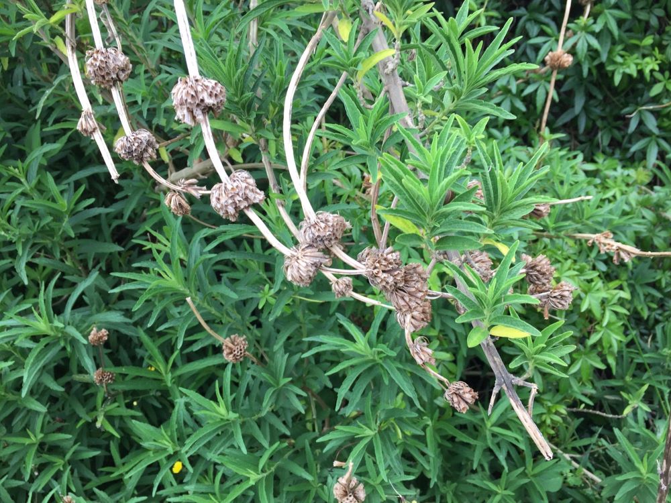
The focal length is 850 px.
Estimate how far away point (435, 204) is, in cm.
63.1
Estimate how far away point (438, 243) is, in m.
0.650
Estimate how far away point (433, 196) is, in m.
0.628
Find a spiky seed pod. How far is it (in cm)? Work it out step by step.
Pixel: (197, 98)
Edge pixels: (173, 106), (225, 90)
Span in the image = √((225 − 173)² + (106 − 90)²) = 54 px
Real span ≈ 4.0 cm
Distance from the camera = focal length × real span / span in the image = 850 × 4.0 / 54 = 63.0 cm
